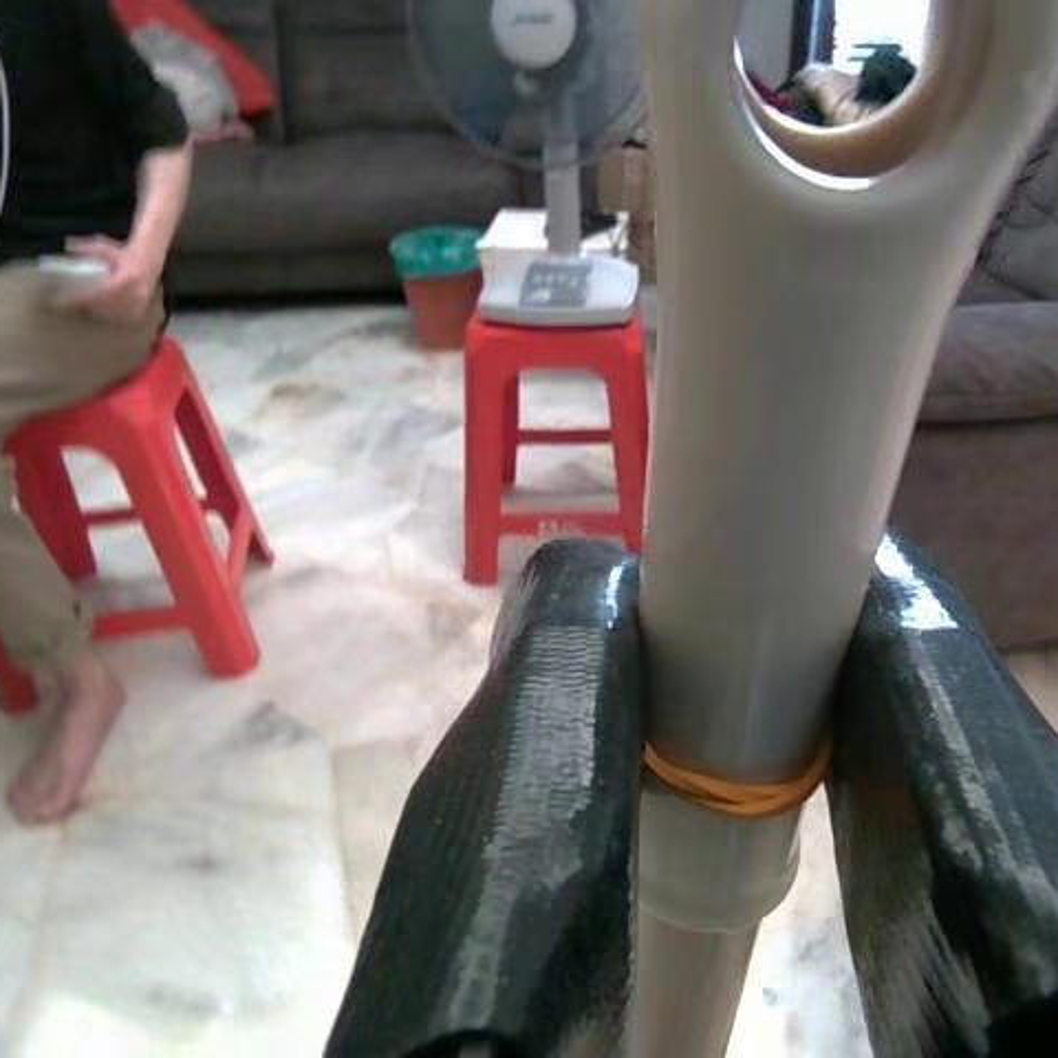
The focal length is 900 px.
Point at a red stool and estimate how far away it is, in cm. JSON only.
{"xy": [135, 424], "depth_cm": 105.6}
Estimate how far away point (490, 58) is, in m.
1.05
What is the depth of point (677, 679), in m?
0.08
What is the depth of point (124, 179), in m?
1.07
